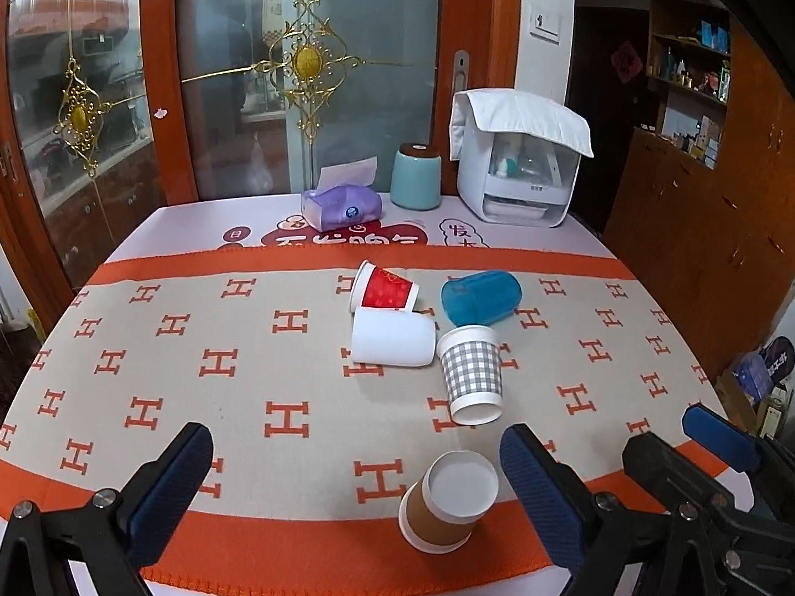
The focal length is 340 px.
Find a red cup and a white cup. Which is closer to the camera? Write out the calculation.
Red cup: at (376, 288), depth: about 41.6 cm
White cup: at (392, 337), depth: about 36.7 cm
Compare the depths: 36.7 < 41.6
Closer to the camera: white cup
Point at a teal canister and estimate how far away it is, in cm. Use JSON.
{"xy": [416, 162], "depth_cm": 64.1}
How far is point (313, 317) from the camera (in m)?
0.46
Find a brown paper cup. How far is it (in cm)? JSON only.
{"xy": [441, 508], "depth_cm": 20.3}
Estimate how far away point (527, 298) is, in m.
0.50
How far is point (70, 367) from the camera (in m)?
0.38
